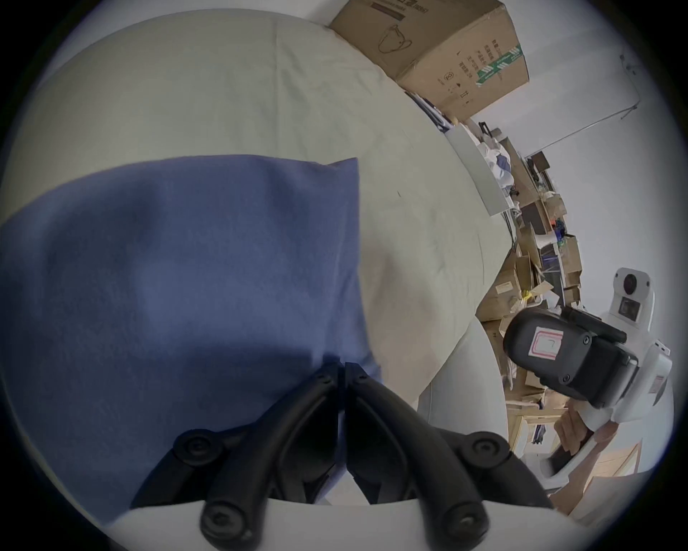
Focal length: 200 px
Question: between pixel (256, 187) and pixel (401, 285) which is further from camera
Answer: pixel (401, 285)

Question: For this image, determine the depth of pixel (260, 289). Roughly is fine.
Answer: approx. 11 cm

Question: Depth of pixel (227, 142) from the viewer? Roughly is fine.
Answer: approx. 11 cm

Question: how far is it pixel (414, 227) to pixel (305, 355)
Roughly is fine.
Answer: approx. 17 cm

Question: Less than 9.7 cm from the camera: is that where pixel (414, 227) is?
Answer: nope

